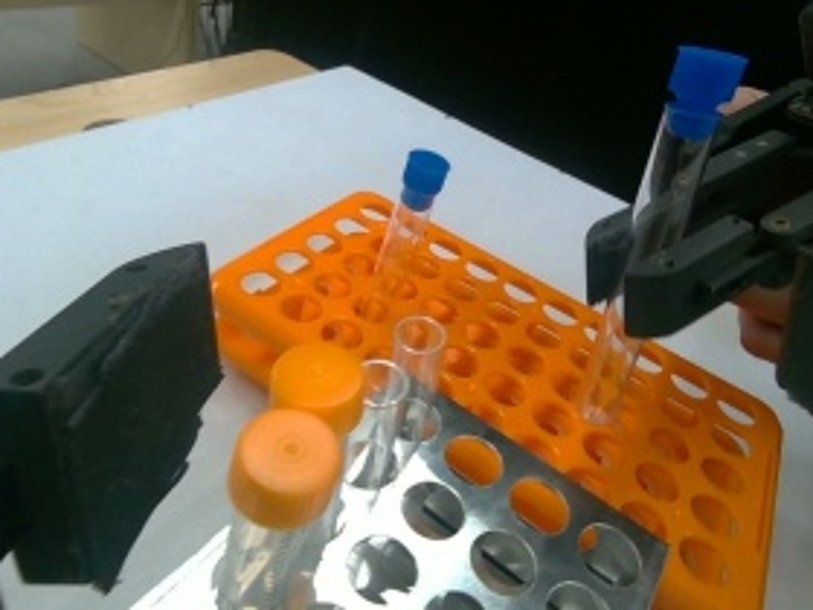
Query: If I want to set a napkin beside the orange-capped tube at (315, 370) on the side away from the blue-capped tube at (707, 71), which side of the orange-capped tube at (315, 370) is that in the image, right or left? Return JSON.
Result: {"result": "left"}
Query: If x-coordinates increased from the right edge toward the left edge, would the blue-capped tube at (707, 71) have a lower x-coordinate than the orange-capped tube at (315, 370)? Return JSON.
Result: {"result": "yes"}
